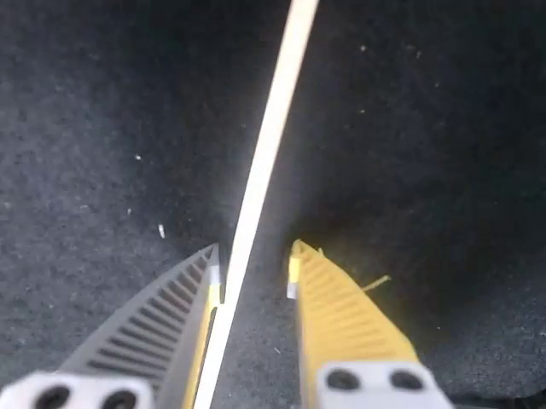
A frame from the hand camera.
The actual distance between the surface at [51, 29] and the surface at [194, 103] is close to 4 cm.
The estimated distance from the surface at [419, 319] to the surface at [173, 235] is 9 cm.
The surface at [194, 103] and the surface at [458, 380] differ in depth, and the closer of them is the surface at [194, 103].
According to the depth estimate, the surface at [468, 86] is 10 cm from the camera.
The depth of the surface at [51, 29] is 10 cm.
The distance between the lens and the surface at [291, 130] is 11 cm.
